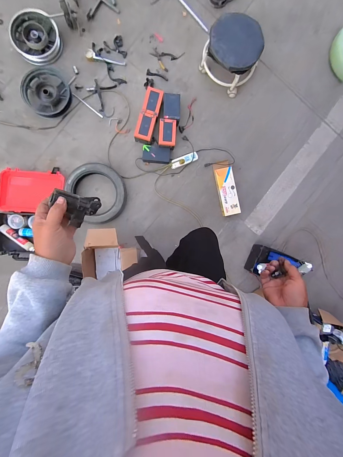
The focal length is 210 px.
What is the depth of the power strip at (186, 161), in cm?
133.5
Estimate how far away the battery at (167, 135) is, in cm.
128.5
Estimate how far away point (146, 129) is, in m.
1.227
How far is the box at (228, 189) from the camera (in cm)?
138.0
